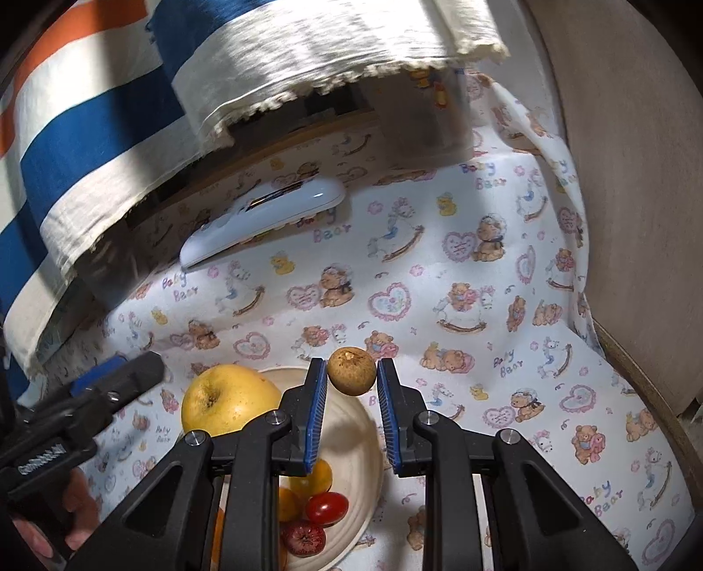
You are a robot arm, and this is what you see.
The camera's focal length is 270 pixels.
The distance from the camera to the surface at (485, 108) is 0.195 m.
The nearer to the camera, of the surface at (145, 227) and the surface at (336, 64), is the surface at (336, 64).
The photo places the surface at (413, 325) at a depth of 0.227 m.
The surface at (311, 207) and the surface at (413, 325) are 0.130 m apart.
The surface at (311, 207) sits 0.162 m from the camera.
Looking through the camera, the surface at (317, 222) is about 0.184 m away.
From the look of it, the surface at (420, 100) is 0.156 m from the camera.
